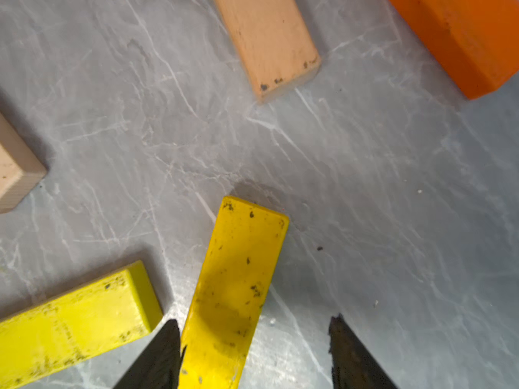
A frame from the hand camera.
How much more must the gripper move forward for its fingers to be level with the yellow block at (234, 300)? approx. 1.6 cm
